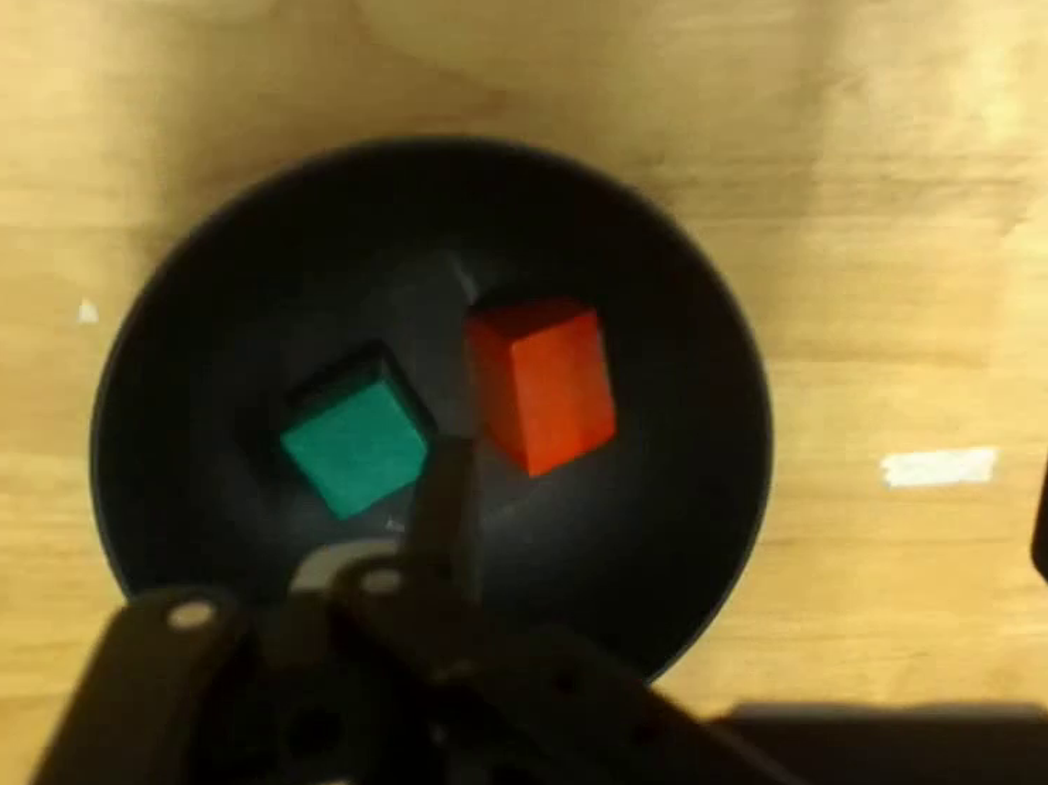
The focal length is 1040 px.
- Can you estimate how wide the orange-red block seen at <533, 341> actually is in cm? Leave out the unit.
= 4.1
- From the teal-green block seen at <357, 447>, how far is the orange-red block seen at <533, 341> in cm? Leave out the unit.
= 6.1
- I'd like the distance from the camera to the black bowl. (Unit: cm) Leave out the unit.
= 30.3
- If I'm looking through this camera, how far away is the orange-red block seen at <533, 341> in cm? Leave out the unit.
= 30.2
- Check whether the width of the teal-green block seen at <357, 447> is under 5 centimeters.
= Yes
